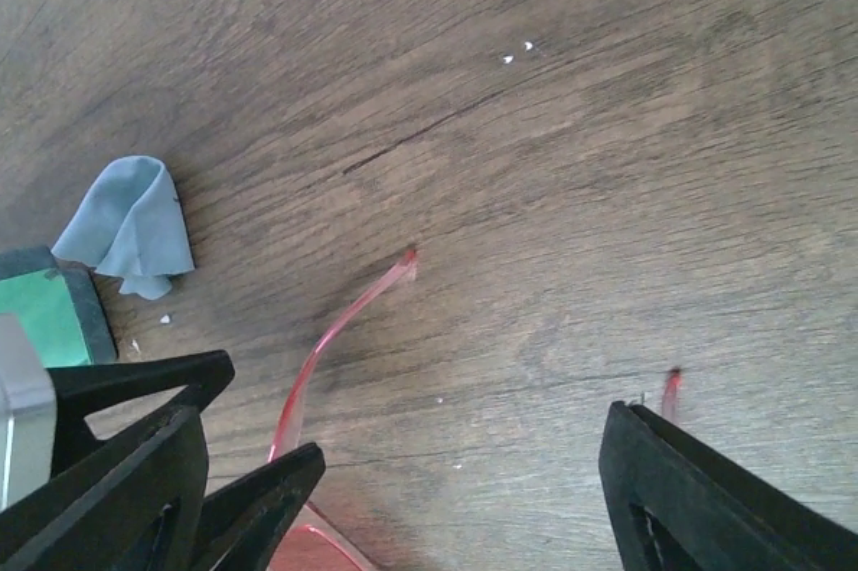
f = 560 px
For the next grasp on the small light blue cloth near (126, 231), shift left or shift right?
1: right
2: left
2
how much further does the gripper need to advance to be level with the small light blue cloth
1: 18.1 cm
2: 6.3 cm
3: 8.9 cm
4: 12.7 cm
1
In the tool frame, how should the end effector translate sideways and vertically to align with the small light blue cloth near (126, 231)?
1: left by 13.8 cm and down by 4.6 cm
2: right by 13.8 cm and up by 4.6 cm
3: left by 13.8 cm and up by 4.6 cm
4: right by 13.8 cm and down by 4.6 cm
1
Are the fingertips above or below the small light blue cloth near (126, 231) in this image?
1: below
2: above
1
